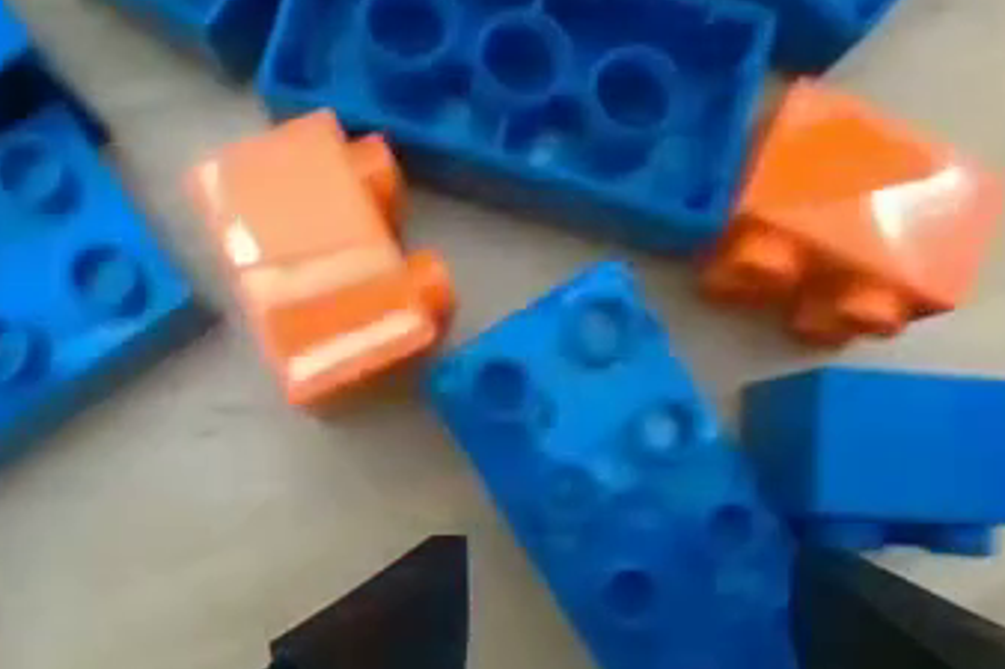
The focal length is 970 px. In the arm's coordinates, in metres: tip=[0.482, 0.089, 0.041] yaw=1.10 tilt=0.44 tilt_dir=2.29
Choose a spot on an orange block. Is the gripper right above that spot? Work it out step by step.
Orange block: pixel (866, 218)
Going straight down, the gripper lands at: (583, 576)
Offset right in the image ≈ 0.035 m
Offset up in the image ≈ 0.046 m
Image right, in the arm's axes = (cos(yaw), sin(yaw)) = (cos(1.10), sin(1.10)) = (0.454, 0.891)
Image up, in the arm's axes = (-sin(yaw), cos(yaw)) = (-0.891, 0.454)
Move = offset right × image right + offset up × image up = 0.035 × (0.454, 0.891) + 0.046 × (-0.891, 0.454) = (-0.025, 0.052) m
Goal = tip + move = (0.482, 0.089) + (-0.025, 0.052) = (0.457, 0.141) m
Distance to move = √((-0.025)² + 0.052²) = 0.058 m
Lined up (within 0.02 m)? 0.058 ≥ 0.02, so no
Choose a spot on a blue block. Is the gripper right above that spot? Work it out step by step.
Blue block: pixel (569, 402)
Going straight down, the gripper lands at: (583, 576)
Offset right in the image ≈ -0.002 m
Offset up in the image ≈ 0.023 m
Image right, in the arm's axes = (cos(yaw), sin(yaw)) = (cos(1.10), sin(1.10)) = (0.454, 0.891)
Image up, in the arm's axes = (-sin(yaw), cos(yaw)) = (-0.891, 0.454)
Move = offset right × image right + offset up × image up = -0.002 × (0.454, 0.891) + 0.023 × (-0.891, 0.454) = (-0.021, 0.009) m
Goal = tip + move = (0.482, 0.089) + (-0.021, 0.009) = (0.461, 0.098) m
Distance to move = √((-0.021)² + 0.009²) = 0.023 m
Lined up (within 0.02 m)? 0.023 ≥ 0.02, so no
